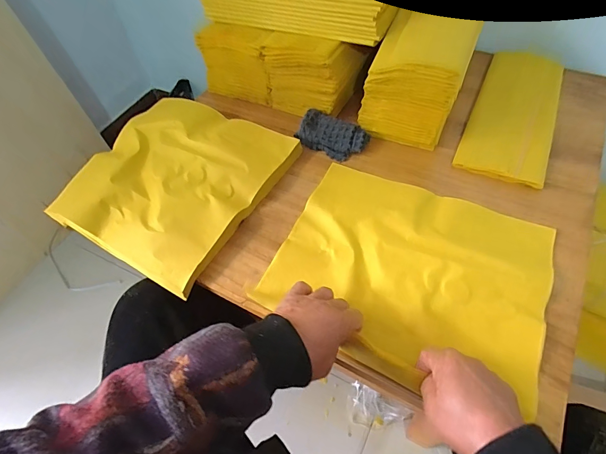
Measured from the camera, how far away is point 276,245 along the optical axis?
486mm

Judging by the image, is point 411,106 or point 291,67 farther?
point 291,67

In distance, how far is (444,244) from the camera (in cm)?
45.6

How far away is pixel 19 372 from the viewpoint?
3.151 ft

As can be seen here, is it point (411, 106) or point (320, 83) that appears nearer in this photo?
point (411, 106)

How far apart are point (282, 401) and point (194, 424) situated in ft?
1.917

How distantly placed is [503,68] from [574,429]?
0.577 metres

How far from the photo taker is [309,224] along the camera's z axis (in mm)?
497

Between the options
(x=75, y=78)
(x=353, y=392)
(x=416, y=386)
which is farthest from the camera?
(x=75, y=78)

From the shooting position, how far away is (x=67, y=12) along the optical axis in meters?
0.967

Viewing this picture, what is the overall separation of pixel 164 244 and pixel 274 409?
0.504m

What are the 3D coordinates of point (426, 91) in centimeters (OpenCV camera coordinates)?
(16.5, -18.1, 48.0)

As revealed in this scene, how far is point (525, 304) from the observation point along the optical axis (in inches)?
15.95

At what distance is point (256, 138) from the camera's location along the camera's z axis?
22.32 inches

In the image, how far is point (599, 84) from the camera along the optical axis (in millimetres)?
627

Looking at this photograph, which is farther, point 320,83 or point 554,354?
point 320,83

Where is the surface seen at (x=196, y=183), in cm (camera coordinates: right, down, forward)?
(-15.5, -6.4, 52.6)

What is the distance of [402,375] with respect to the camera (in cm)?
36.5

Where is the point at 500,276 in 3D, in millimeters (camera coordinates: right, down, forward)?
(232, 58, 425)

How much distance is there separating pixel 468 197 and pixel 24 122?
1121 mm

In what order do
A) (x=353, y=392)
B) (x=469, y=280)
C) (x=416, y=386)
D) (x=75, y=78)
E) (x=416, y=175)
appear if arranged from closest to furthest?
(x=416, y=386) → (x=469, y=280) → (x=416, y=175) → (x=353, y=392) → (x=75, y=78)

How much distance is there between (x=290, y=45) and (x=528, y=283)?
0.460 m

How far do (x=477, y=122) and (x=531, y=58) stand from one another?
0.708ft
